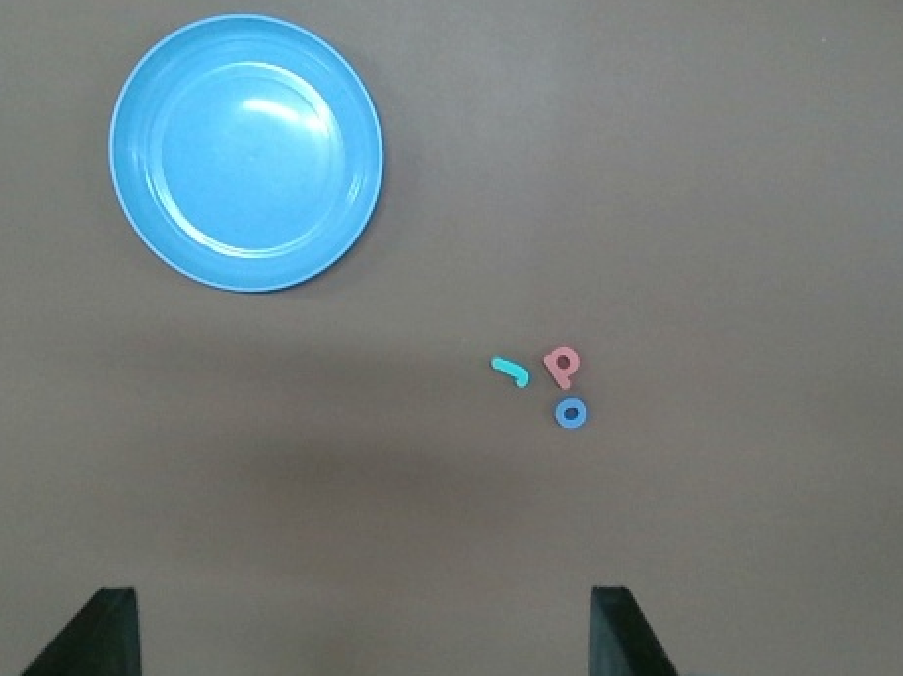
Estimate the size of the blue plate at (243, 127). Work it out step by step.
Actual size ≈ 20.0 cm
Edge pixels: (246, 14), (246, 290)
Size in the image = 290 - 14 = 276 px
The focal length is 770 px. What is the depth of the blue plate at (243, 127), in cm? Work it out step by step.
Distance = focal length * actual size / size in the image = 770 * 20.0 / 276 = 55.8 cm
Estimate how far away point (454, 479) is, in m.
0.623
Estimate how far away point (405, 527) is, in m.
0.630
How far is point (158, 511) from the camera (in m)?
0.625
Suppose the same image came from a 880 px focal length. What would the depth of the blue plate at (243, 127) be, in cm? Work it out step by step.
Distance = focal length * actual size / size in the image = 880 * 20.0 / 276 = 63.8 cm
